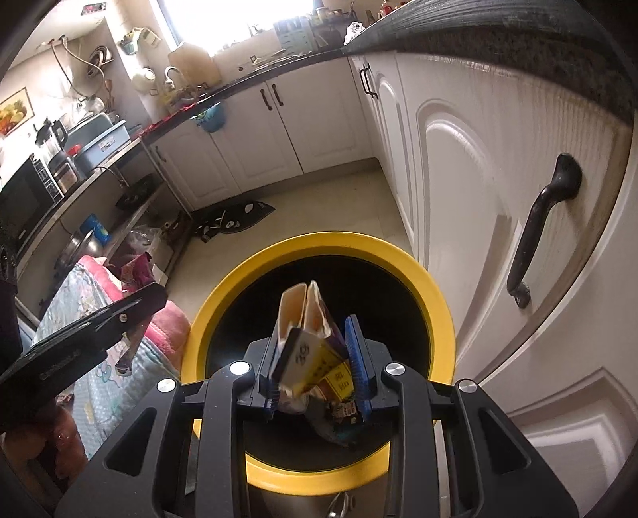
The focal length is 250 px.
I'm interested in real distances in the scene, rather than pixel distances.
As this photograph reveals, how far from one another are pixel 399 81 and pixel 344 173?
103.4 centimetres

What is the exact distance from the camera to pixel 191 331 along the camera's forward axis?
248mm

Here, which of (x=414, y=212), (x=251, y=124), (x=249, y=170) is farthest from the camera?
(x=249, y=170)

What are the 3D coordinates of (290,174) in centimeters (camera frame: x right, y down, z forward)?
(-15.2, -50.9, 136.0)

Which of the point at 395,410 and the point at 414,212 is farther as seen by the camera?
the point at 414,212

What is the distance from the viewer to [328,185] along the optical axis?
1.360 meters

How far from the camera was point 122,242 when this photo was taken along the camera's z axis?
1.005m

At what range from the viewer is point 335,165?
1308 mm

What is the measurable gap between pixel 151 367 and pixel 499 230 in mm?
349

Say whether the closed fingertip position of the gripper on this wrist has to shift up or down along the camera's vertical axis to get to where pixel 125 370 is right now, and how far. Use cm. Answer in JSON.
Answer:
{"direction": "down", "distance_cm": 3.4}

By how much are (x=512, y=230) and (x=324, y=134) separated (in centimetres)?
120.4

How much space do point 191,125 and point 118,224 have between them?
2.370 feet

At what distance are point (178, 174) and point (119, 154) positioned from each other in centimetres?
44.4

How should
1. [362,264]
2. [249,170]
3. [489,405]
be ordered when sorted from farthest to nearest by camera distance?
[249,170], [362,264], [489,405]

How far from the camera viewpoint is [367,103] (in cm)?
84.7

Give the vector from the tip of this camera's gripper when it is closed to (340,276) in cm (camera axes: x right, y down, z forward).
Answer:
(2.7, -1.8, 17.0)

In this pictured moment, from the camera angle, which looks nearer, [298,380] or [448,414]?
[448,414]

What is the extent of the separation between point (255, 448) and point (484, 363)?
26.9 cm

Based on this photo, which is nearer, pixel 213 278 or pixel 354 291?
pixel 354 291

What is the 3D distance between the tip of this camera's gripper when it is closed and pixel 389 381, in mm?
60

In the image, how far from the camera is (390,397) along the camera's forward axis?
69 mm

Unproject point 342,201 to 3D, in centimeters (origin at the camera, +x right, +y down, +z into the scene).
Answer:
(13.2, -30.8, 122.5)

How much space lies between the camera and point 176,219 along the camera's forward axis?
4.479 ft

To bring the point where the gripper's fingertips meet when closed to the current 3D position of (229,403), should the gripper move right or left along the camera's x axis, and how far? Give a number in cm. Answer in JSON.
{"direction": "left", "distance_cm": 2.7}

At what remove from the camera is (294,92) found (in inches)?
38.85

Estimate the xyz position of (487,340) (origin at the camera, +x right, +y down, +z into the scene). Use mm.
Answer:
(194, 90, 218)

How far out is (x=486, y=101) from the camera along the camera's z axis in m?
0.122
